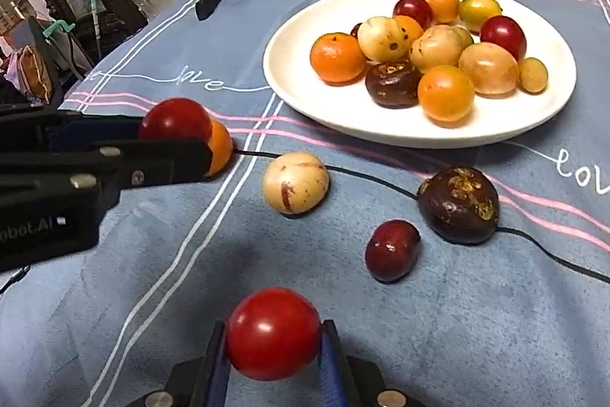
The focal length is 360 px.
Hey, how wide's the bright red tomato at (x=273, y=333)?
2.9 cm
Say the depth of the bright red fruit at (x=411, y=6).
25.5 cm
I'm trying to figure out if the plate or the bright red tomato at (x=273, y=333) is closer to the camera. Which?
the bright red tomato
